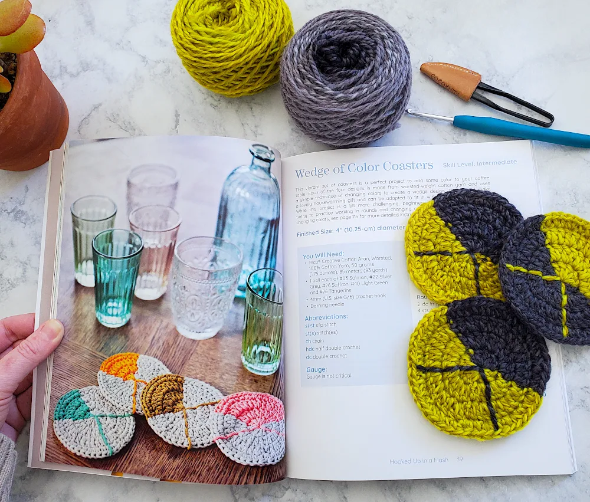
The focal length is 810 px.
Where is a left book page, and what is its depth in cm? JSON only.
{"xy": [156, 311], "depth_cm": 59.7}
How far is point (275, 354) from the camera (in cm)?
59.3
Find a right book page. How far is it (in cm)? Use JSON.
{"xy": [383, 315], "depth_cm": 59.6}
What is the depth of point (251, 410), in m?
0.58
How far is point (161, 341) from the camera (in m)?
0.59
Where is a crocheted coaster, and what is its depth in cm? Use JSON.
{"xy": [477, 368], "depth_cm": 57.6}
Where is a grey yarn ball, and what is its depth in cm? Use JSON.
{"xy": [346, 78], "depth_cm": 59.5}
